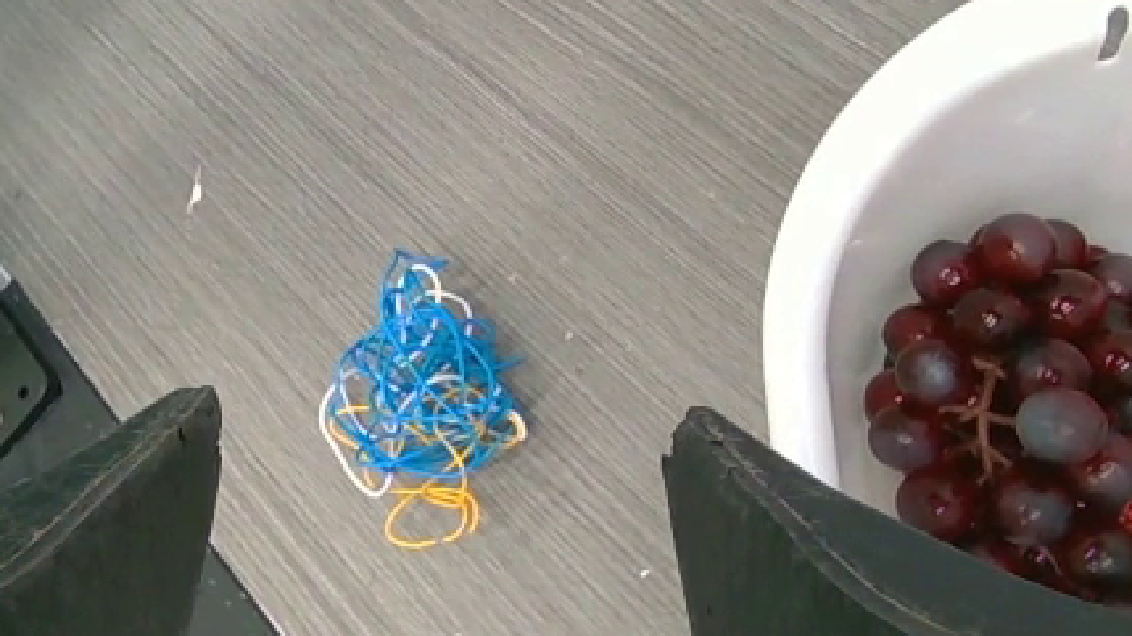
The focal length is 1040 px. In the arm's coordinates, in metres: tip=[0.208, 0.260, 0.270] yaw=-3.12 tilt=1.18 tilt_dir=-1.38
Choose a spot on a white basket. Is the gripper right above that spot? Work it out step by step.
White basket: at (1106, 88)
Where the gripper would land: (704, 524)
Offset right in the picture ≈ 0.122 m
Offset up in the picture ≈ 0.096 m
Picture right, in the arm's axes = (cos(yaw), sin(yaw)) = (cos(-3.12), sin(-3.12)) = (-1.000, -0.022)
Picture up, in the arm's axes = (-sin(yaw), cos(yaw)) = (0.022, -1.000)
Move = offset right * picture right + offset up * picture up = 0.122 * (-1.000, -0.022) + 0.096 * (0.022, -1.000) = (-0.120, -0.099) m
Goal = tip + move = (0.208, 0.260) + (-0.120, -0.099) = (0.088, 0.161) m
Distance to move = sqrt((-0.120)^2 + (-0.099)^2) = 0.156 m
Lined up (within 0.02 m)? 0.156 >= 0.02, so no
